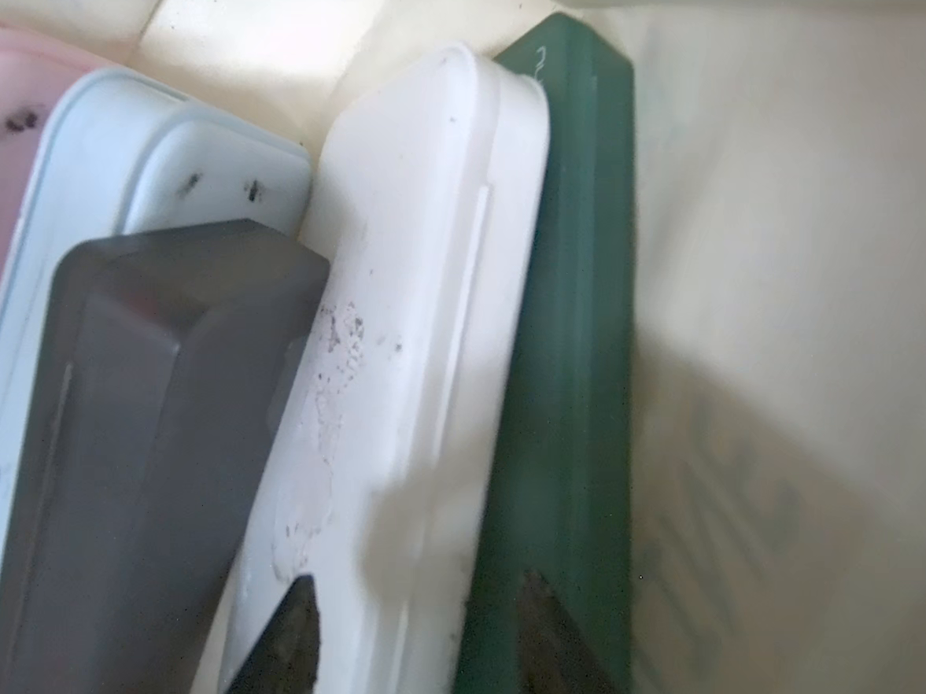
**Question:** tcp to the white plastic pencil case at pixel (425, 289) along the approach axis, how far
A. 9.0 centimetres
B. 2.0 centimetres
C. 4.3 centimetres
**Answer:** C.

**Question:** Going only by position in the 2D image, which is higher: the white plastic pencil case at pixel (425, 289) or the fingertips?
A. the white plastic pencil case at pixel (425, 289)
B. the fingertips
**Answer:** A.

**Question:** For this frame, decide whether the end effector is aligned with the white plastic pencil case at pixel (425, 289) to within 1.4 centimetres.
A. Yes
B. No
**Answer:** B.

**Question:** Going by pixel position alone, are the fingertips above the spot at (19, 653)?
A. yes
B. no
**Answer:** A.

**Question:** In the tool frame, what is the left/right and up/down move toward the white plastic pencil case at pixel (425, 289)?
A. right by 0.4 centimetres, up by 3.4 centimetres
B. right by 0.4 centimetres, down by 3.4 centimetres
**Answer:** A.

